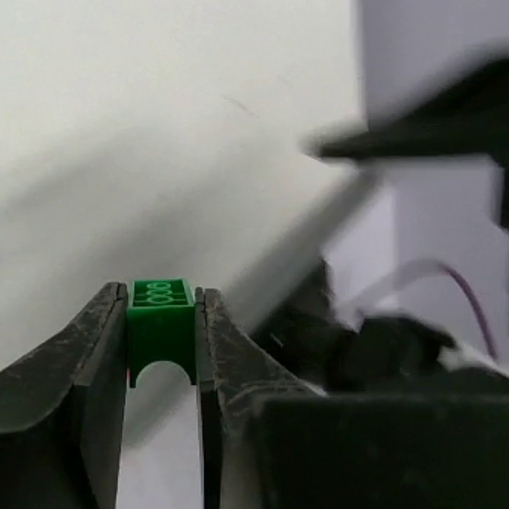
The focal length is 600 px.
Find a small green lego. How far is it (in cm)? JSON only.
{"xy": [160, 314], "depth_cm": 12.8}
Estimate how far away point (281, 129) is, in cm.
50.4
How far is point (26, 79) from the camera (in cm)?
30.1
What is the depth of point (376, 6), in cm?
62.8
